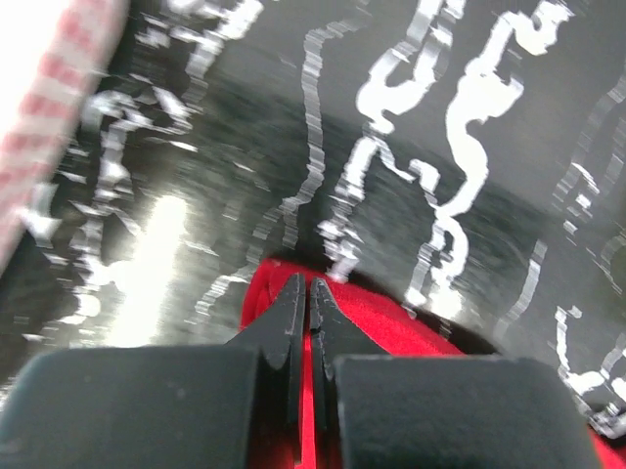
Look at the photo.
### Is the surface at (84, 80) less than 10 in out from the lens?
Yes

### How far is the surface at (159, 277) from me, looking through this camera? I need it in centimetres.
Somewhere near 16.7 cm.

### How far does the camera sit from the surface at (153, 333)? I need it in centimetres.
17.3 cm from the camera.

